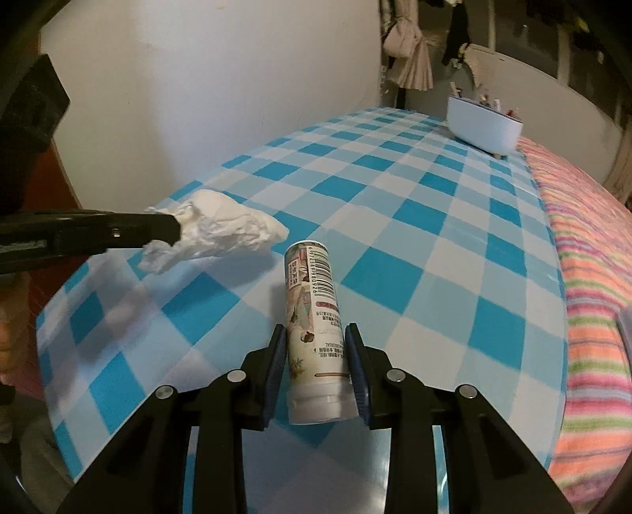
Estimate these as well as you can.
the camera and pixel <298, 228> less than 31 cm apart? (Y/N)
Y.
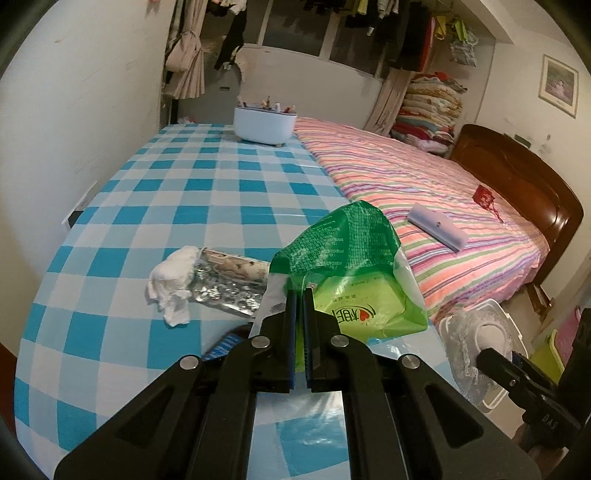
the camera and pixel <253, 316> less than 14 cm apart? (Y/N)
N.
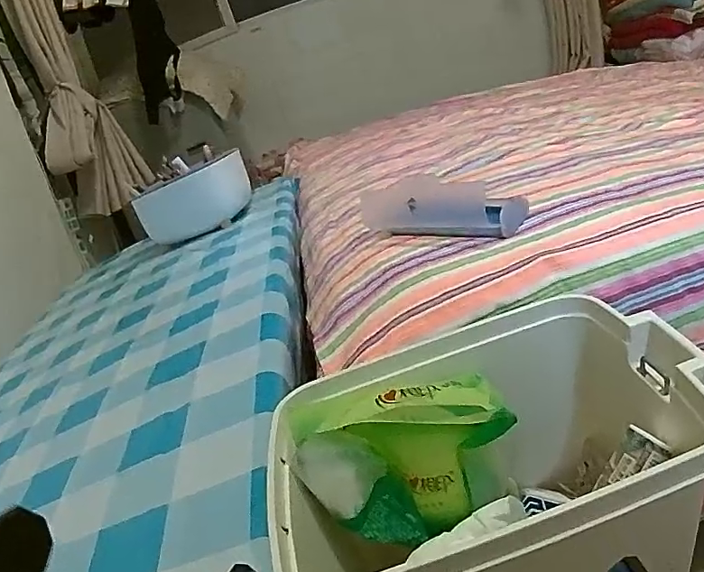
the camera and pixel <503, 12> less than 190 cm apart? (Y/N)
N.
